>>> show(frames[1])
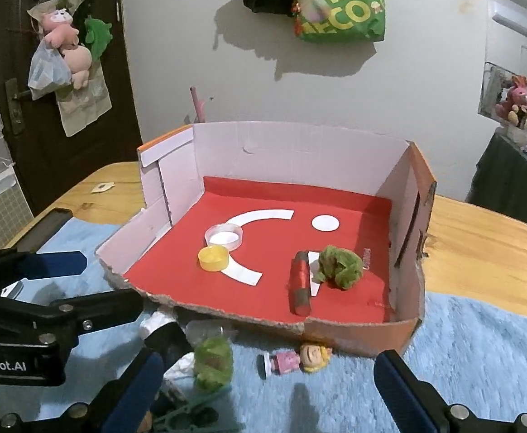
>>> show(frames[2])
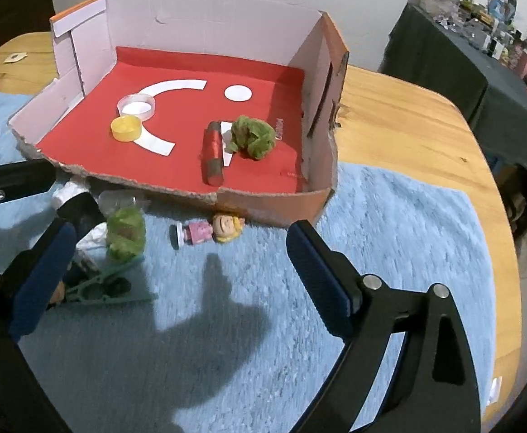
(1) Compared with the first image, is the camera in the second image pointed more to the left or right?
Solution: right
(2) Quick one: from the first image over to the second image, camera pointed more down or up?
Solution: down
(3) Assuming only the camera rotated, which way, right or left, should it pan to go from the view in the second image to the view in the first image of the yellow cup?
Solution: left
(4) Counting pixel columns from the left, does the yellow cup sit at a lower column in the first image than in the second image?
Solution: no
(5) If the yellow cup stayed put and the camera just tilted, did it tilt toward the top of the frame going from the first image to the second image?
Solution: no
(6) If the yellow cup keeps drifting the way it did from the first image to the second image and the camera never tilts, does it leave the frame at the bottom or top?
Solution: top
